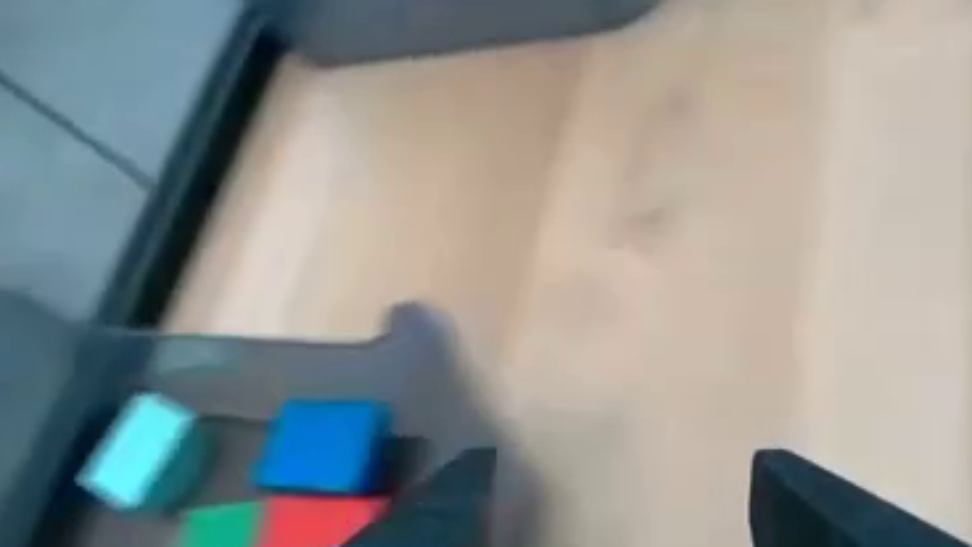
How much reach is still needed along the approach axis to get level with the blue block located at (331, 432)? The gripper's remaining advance to be level with the blue block located at (331, 432) is 13.9 centimeters.
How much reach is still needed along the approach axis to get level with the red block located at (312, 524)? The gripper's remaining advance to be level with the red block located at (312, 524) is 11.7 centimeters.
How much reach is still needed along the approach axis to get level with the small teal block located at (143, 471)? The gripper's remaining advance to be level with the small teal block located at (143, 471) is 16.0 centimeters.
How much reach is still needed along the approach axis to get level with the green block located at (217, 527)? The gripper's remaining advance to be level with the green block located at (217, 527) is 13.2 centimeters.
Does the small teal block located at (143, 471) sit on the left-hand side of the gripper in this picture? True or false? true
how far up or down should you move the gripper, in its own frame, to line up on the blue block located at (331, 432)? The TCP, moving up or down in the gripper's frame to center on the blue block located at (331, 432), needs to go 5.6 centimeters down.
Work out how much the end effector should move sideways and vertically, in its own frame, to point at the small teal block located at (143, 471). To center the small teal block located at (143, 471) on the tool axis, the gripper moves 14.6 centimeters to the left and 8.0 centimeters down.
